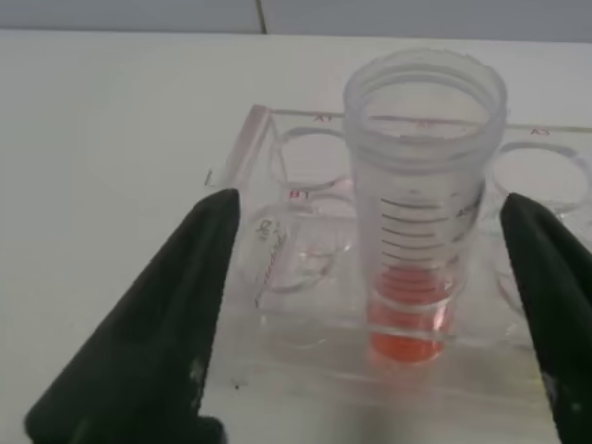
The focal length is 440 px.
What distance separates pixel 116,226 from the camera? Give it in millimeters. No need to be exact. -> 232 mm.
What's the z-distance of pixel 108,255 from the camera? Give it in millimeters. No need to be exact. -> It's about 222 mm away.
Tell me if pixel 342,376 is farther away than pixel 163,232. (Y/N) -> N.
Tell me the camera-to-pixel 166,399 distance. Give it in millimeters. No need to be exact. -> Roughly 77 mm.
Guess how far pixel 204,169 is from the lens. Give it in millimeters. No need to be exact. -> Roughly 251 mm.
